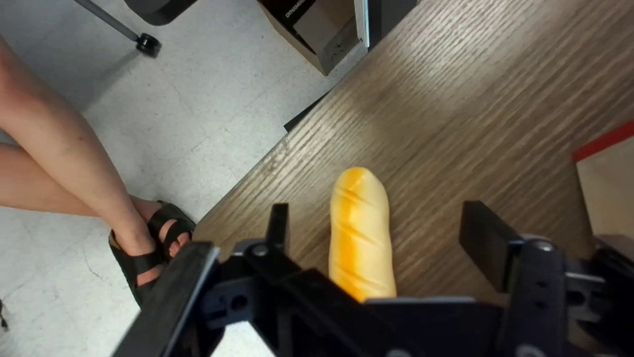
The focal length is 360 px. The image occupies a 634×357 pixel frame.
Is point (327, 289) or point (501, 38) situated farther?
point (501, 38)

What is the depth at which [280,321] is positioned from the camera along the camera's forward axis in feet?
0.325

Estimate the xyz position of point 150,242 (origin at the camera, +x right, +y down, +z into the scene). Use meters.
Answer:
(-0.365, 0.137, 0.794)

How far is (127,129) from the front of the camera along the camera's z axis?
967 millimetres

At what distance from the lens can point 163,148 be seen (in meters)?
0.943

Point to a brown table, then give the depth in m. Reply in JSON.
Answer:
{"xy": [445, 124], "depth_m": 0.199}

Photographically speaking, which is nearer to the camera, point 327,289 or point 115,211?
point 327,289

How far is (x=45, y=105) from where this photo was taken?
1.963ft

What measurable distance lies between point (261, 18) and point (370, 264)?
894mm

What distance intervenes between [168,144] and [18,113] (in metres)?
0.379

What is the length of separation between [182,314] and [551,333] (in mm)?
82

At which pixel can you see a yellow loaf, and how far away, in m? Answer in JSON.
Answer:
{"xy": [360, 223], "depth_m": 0.178}

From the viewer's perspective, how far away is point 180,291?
96mm

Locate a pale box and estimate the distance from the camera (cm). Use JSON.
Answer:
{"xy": [609, 189], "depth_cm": 16.2}

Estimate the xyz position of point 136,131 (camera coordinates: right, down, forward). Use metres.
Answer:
(-0.477, -0.127, 0.961)

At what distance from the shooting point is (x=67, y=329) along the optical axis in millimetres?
944

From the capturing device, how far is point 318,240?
0.206 metres

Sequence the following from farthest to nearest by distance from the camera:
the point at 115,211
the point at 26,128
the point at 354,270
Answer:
1. the point at 115,211
2. the point at 26,128
3. the point at 354,270

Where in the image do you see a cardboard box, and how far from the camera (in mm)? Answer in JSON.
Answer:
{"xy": [329, 30], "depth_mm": 751}

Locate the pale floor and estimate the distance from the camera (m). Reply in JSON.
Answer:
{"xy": [233, 99], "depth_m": 0.923}

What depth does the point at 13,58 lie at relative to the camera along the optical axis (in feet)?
1.859

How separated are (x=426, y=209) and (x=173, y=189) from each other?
84.6cm
